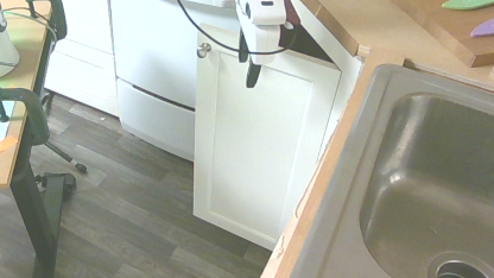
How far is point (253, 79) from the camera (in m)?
0.94
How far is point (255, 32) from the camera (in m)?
0.82
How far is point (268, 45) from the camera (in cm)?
82.8
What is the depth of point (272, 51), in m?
0.84
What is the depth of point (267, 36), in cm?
82.0
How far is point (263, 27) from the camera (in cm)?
81.8
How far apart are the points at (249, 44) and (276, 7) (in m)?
0.09
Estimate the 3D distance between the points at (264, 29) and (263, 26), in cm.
0.5
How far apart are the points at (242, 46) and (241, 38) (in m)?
0.02
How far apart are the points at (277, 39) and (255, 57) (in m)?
0.05
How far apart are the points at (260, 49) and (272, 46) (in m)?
0.02
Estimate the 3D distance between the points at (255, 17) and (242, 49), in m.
0.20
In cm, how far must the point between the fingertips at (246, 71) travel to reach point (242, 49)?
4.9
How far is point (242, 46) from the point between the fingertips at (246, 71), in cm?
5.3
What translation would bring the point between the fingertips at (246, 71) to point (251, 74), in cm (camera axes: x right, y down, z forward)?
0.4, 0.5, -6.0
